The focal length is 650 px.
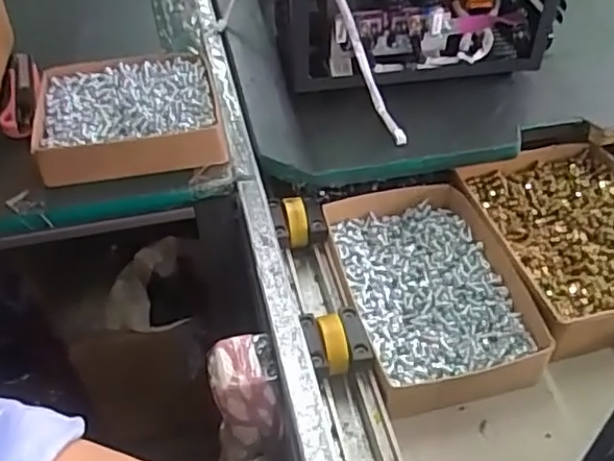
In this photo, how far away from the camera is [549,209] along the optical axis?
645mm

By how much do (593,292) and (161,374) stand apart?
0.589 meters

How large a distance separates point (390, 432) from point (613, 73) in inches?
18.83

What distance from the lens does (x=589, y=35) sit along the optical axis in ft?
2.536

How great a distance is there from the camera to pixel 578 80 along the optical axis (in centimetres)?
70.9

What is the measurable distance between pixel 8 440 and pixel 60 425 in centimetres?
2.9

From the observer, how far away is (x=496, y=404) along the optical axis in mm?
526

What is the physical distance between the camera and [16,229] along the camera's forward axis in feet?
1.892

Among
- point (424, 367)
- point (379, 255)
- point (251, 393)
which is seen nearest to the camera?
point (251, 393)

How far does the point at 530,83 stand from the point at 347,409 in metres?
0.411

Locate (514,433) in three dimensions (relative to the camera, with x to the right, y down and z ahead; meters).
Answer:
(0.163, 0.159, 0.509)

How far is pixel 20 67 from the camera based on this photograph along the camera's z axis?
0.713 m

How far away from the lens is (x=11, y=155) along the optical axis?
2.199 feet

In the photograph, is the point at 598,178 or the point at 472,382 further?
the point at 598,178

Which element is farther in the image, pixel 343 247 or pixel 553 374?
pixel 343 247

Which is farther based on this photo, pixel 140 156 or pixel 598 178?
pixel 598 178

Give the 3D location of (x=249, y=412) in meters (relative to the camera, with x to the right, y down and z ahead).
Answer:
(-0.043, 0.136, 0.487)

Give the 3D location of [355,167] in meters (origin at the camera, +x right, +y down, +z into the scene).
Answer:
(0.046, -0.059, 0.605)

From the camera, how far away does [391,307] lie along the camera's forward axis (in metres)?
0.572

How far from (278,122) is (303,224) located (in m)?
0.116

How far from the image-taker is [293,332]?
48.0 cm

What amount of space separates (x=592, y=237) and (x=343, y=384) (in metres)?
0.289

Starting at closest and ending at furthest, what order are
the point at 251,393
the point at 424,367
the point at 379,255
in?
the point at 251,393
the point at 424,367
the point at 379,255
